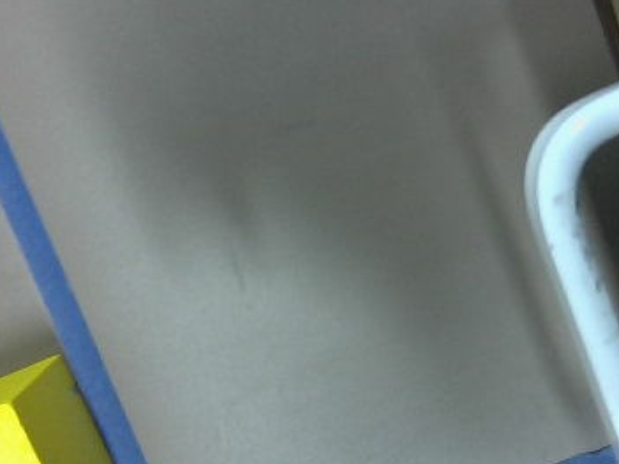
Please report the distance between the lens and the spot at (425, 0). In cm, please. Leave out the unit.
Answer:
28.0
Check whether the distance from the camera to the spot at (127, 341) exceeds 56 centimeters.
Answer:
No.
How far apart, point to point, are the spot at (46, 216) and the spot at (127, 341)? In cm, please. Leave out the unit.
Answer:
5.1
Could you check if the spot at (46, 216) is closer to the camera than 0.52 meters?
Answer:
Yes.
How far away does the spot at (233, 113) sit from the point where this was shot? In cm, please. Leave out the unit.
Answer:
28.5
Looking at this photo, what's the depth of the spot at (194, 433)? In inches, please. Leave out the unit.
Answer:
11.8
